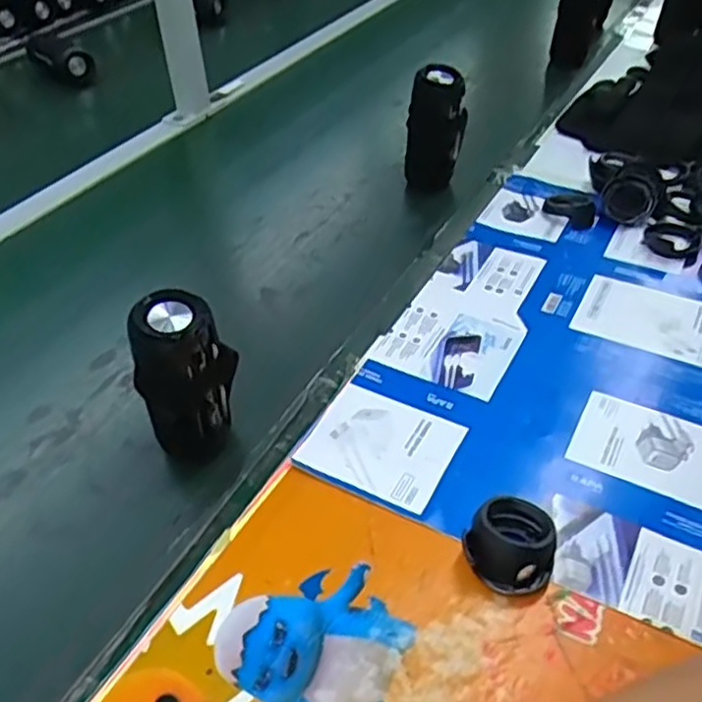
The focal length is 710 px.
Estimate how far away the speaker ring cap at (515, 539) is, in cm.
51.9
